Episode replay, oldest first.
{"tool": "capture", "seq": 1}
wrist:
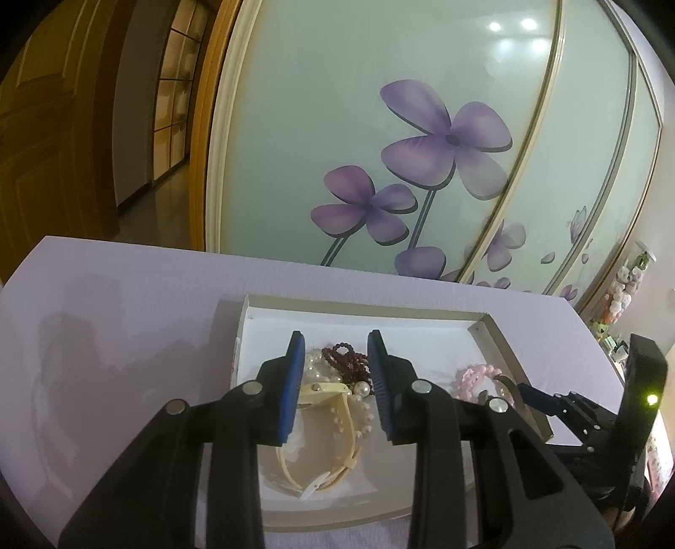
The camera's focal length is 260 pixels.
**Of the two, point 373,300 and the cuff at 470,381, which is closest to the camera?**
The cuff at 470,381.

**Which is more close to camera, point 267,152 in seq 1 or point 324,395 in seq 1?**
Point 324,395 in seq 1.

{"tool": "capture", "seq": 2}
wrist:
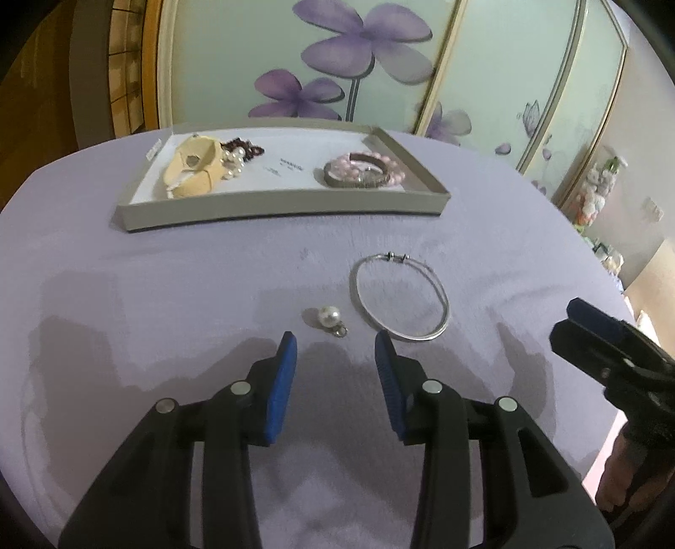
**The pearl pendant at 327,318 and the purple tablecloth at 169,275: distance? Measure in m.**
Approximately 0.105 m.

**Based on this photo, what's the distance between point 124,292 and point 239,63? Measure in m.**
Approximately 0.669 m.

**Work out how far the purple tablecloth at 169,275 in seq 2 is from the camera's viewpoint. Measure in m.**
Approximately 0.142 m.

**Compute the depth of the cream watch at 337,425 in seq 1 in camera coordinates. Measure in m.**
Approximately 0.171 m.

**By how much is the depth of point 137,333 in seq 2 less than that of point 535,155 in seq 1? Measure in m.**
0.479 m.

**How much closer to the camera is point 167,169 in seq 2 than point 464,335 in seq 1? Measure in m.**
0.111 m.

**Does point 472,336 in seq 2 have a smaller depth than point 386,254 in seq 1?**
Yes.

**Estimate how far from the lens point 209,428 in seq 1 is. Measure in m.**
Approximately 0.062 m.

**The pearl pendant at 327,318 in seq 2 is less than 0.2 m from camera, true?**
Yes.

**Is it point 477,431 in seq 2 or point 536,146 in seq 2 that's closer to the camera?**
Point 477,431 in seq 2.

